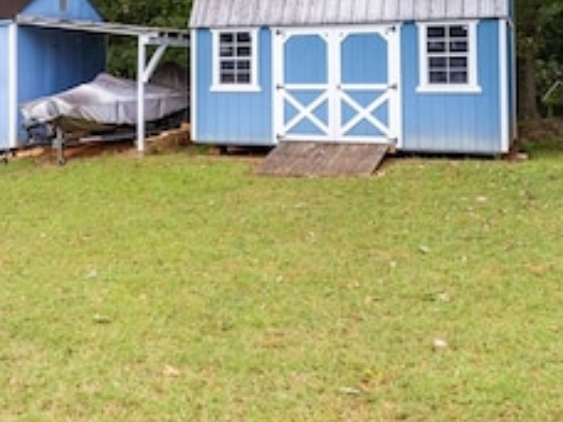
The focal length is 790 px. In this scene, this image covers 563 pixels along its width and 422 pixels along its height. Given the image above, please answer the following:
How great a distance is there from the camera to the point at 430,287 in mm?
6073

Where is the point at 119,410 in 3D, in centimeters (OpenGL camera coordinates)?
(-82, -99, -395)

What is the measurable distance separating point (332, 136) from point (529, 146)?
11.0ft

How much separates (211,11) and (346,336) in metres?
9.39

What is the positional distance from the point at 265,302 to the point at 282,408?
5.41ft

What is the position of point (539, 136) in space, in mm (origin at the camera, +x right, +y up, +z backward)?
(4460, 1372, -14902)

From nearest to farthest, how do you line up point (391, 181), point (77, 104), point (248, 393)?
point (248, 393), point (391, 181), point (77, 104)

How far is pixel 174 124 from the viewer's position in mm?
16422

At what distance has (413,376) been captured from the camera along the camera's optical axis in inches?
177

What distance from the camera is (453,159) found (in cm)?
1255

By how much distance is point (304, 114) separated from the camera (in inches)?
513

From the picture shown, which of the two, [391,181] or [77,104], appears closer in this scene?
[391,181]

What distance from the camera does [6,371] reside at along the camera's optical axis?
435 centimetres

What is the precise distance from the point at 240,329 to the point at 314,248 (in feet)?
7.11

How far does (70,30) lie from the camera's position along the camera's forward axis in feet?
50.2

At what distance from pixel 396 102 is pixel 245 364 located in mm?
8658

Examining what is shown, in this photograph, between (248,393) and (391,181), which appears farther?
(391,181)

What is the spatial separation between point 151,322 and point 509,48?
882 centimetres

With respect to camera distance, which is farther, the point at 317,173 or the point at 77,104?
the point at 77,104

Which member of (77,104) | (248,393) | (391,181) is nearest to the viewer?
(248,393)

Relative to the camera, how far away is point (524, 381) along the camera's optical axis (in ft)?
14.7

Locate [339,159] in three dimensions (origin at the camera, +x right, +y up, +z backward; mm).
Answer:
(798, 793, -11935)

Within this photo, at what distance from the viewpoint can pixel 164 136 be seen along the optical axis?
1447 centimetres
